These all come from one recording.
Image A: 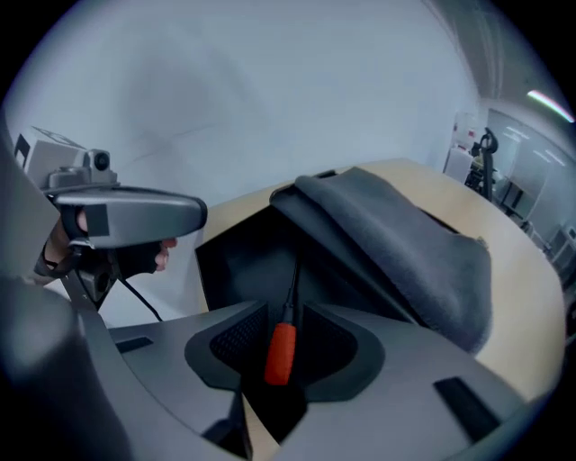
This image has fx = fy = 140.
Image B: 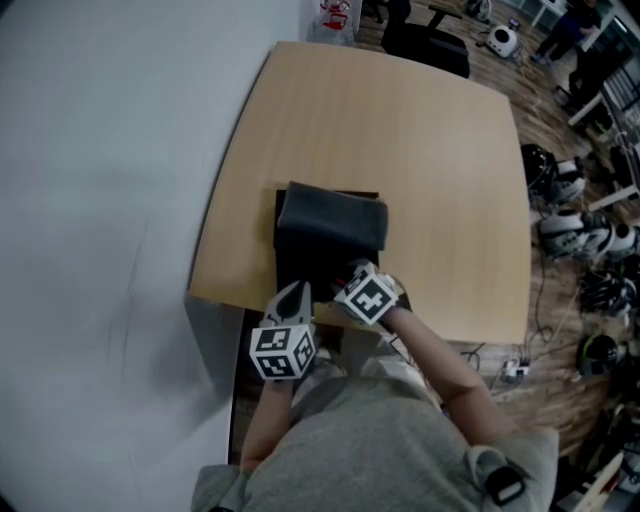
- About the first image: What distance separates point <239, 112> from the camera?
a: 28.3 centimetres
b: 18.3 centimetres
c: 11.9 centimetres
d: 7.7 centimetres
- a
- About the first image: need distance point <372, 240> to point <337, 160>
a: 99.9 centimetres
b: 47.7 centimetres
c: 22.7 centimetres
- b
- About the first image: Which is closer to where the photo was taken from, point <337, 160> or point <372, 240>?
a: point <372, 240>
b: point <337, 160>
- a
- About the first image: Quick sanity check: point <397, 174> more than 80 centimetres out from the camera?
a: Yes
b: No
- b
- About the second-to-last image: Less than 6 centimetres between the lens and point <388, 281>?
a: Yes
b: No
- b
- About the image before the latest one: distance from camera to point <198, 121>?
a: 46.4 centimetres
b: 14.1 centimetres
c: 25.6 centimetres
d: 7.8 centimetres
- c
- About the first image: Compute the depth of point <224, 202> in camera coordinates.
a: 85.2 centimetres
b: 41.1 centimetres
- b
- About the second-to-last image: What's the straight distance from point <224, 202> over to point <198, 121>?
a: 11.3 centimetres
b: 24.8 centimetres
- b
